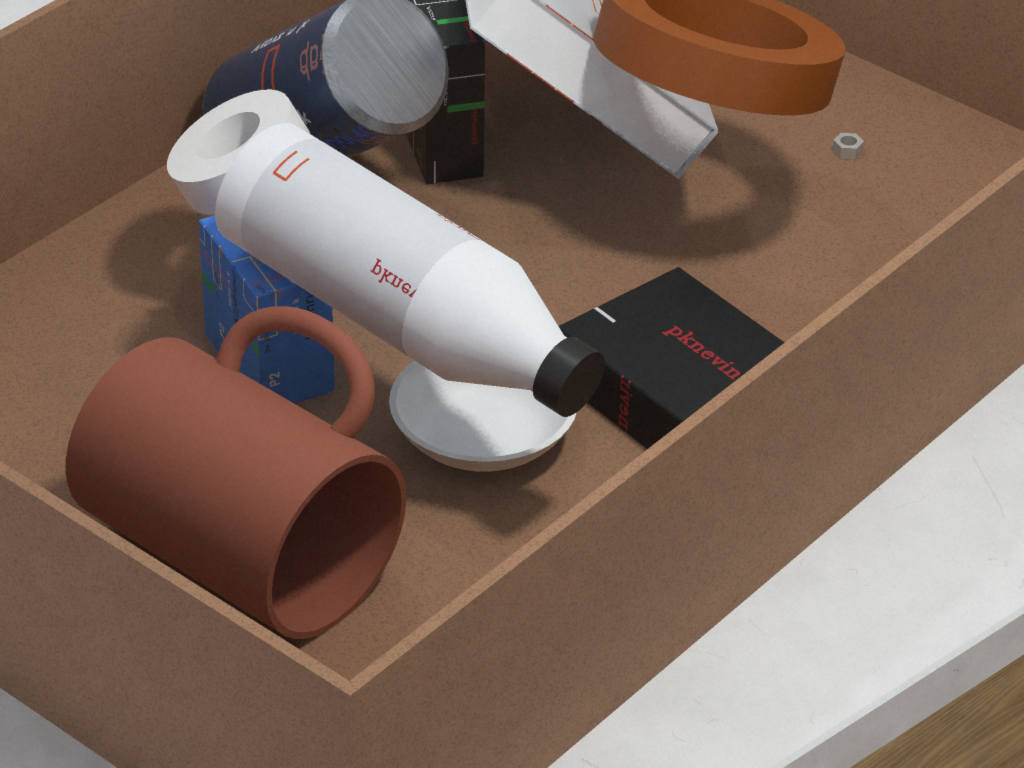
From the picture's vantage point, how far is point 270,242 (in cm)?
131.5

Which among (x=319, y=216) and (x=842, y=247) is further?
(x=842, y=247)

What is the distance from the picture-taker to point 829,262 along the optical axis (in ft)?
4.83

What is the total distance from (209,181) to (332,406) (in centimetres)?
11.2

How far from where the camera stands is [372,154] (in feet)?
5.03

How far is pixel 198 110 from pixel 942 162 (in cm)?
36.2

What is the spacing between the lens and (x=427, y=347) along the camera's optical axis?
4.196ft

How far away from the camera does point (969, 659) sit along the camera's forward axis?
4.211 ft

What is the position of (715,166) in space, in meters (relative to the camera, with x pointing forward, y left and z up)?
(1.531, -0.099, 0.105)

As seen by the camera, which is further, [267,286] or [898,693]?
[267,286]

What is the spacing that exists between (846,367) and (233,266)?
270mm

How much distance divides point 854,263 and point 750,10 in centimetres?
12.8

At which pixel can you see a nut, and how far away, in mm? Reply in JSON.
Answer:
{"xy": [848, 146], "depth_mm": 1534}

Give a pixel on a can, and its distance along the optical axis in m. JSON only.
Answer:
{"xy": [347, 72], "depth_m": 1.402}

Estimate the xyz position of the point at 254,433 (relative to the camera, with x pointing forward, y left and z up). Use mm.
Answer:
(1243, 101, -19)

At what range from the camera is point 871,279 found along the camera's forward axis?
1.27 metres

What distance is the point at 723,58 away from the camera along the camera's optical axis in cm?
136.4

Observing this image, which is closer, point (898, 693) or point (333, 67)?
point (898, 693)

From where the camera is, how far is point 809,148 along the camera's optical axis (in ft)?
5.07
